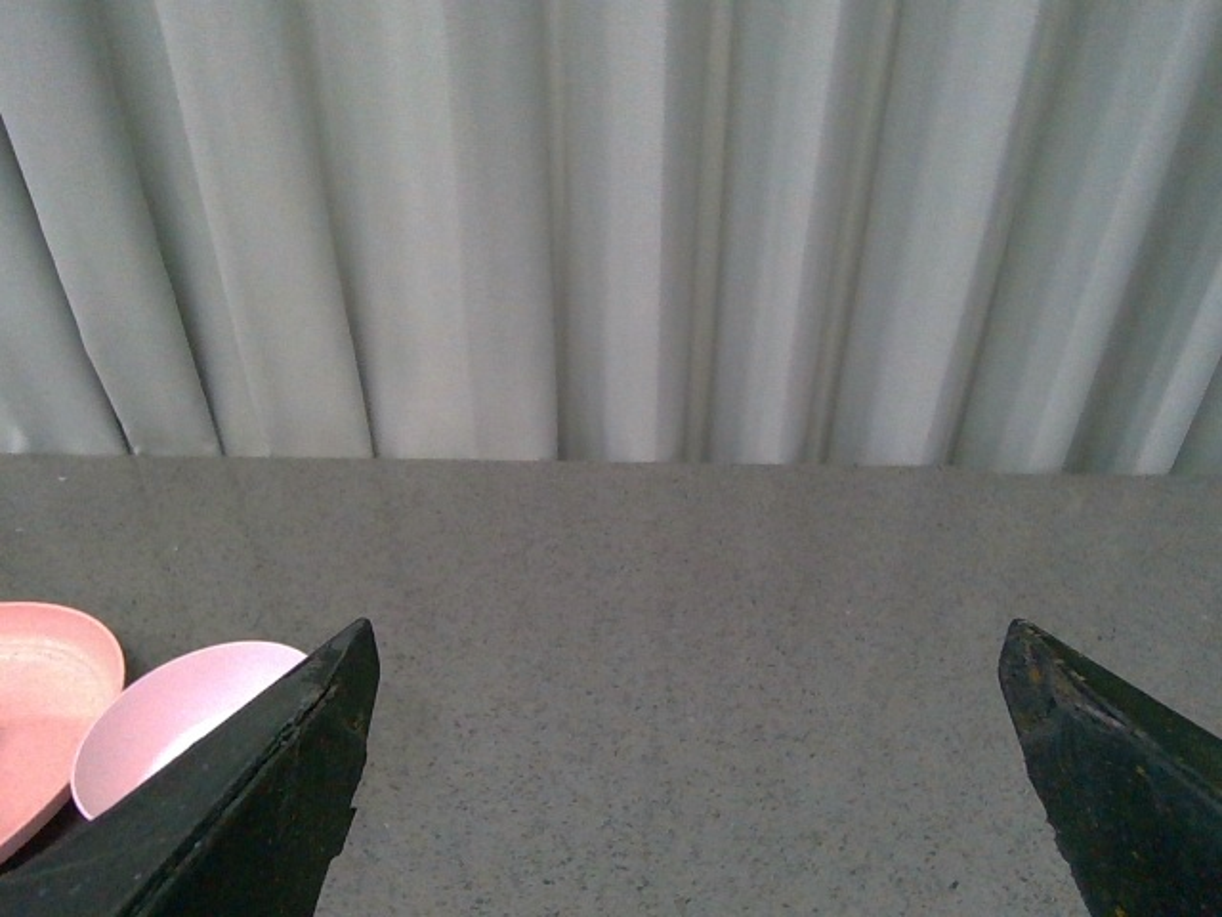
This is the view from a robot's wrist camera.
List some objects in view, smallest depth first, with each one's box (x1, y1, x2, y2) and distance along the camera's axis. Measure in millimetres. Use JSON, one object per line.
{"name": "pink bowl", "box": [71, 642, 306, 820], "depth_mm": 427}
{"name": "pink bowl", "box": [0, 602, 124, 862], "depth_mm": 481}
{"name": "gray curtain", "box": [0, 0, 1222, 472], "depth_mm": 621}

